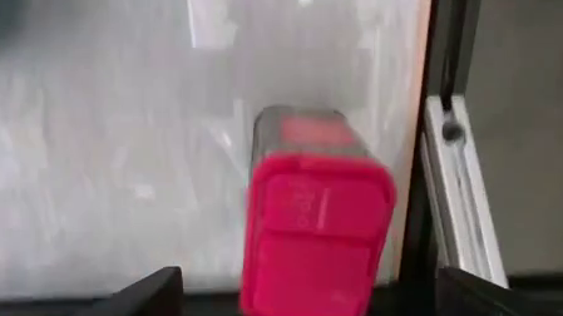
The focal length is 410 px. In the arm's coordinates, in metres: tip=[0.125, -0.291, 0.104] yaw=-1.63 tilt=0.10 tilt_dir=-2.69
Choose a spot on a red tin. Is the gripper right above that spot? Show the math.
Red tin: at (314, 240)
Spot straight below the gripper: (301, 229)
Error right in the image ≈ 0.005 m
Error up in the image ≈ -0.005 m
Image right, in the arm's axes = (cos(yaw), sin(yaw)) = (cos(-1.63), sin(-1.63)) = (-0.059, -0.998)
Image up, in the arm's axes = (-sin(yaw), cos(yaw)) = (0.998, -0.059)
Move = error right × image right + error up × image up = 0.005 × (-0.059, -0.998) + (-0.005) × (0.998, -0.059) = (-0.005, -0.005) m
Target = tip + move = (0.125, -0.291) + (-0.005, -0.005) = (0.120, -0.296) m
Length of the move = √((-0.005)² + (-0.005)²) = 0.007 m
Lined up (within 0.02 m)? 0.007 < 0.02, so yes
